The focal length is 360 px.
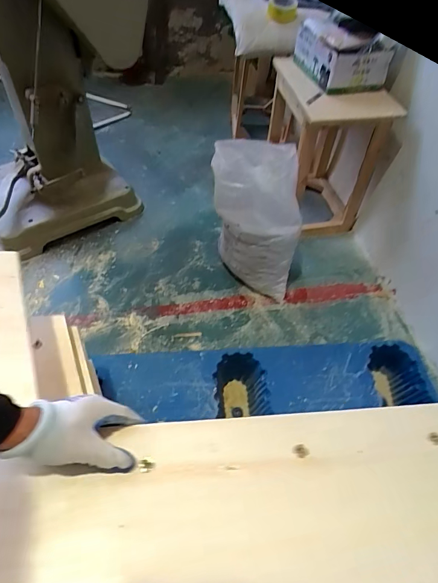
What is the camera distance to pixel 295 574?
401 millimetres

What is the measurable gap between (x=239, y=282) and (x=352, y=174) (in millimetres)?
788

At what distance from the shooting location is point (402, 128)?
114.8 centimetres

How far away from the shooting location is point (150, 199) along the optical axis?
1.47m

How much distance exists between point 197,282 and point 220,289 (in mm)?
85

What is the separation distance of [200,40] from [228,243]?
1.71 metres

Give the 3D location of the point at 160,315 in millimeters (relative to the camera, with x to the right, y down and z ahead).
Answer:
(-190, 78, 1187)

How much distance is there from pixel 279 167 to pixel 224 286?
0.47 metres

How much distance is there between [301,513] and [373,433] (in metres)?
0.15

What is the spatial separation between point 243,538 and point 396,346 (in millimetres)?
780

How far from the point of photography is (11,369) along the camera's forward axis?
522mm

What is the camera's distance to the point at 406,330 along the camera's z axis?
4.014 feet

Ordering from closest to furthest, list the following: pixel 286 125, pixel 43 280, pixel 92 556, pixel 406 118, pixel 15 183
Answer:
1. pixel 92 556
2. pixel 406 118
3. pixel 43 280
4. pixel 15 183
5. pixel 286 125

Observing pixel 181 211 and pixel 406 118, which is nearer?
pixel 406 118

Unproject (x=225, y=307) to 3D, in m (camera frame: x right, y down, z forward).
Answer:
(0.023, 0.054, 1.225)

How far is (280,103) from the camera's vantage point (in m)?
1.38

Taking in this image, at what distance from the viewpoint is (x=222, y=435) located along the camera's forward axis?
480 mm

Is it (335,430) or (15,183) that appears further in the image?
(15,183)

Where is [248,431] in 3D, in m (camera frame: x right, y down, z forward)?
(0.040, 0.187, 0.486)

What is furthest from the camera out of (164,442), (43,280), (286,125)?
(286,125)

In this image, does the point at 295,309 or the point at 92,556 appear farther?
the point at 295,309

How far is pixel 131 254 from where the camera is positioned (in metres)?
1.35

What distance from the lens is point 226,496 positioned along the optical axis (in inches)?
17.45
